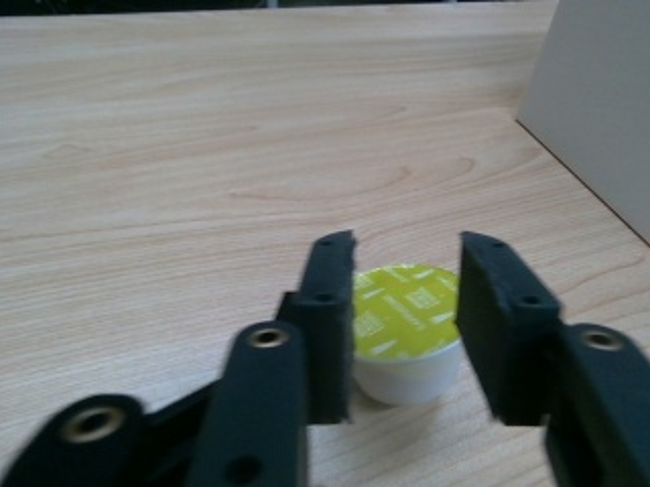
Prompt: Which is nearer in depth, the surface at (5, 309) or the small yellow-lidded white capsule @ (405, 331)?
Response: The small yellow-lidded white capsule @ (405, 331)

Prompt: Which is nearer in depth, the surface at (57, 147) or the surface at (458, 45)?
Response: The surface at (57, 147)

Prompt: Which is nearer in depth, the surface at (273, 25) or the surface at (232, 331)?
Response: The surface at (232, 331)

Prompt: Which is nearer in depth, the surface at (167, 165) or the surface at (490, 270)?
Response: The surface at (490, 270)

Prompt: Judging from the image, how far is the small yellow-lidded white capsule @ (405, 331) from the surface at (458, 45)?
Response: ~31.9 cm

